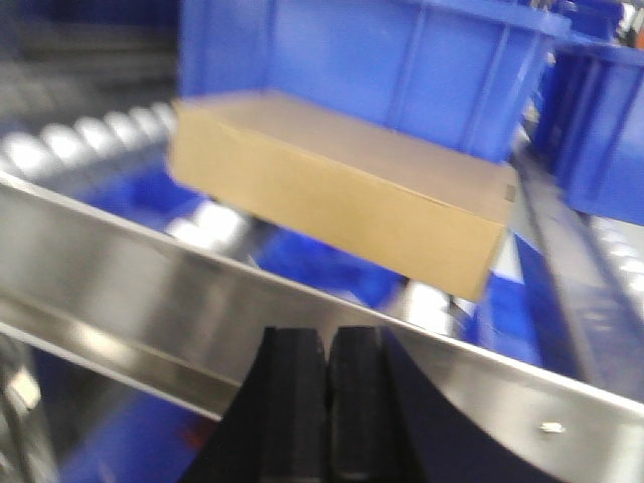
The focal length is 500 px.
Of the pair the tan cardboard box at (342, 186) and the point at (545, 464), the one farther out is the tan cardboard box at (342, 186).
The segment joining the point at (554, 445) and the tan cardboard box at (342, 186) has a length of 18.8 cm.
The depth of the point at (222, 231) is 34.6 cm.
The Euclidean distance from the point at (561, 416) to the point at (224, 338) measures 16.8 cm.
The camera sees the point at (224, 338) at a depth of 27.0 cm.
